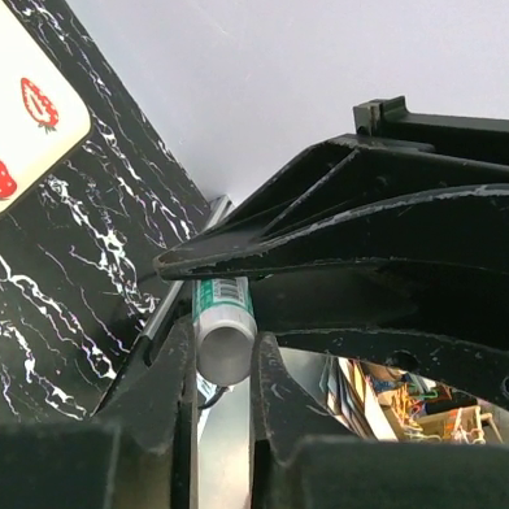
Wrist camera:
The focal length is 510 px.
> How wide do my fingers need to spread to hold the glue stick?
1.6 cm
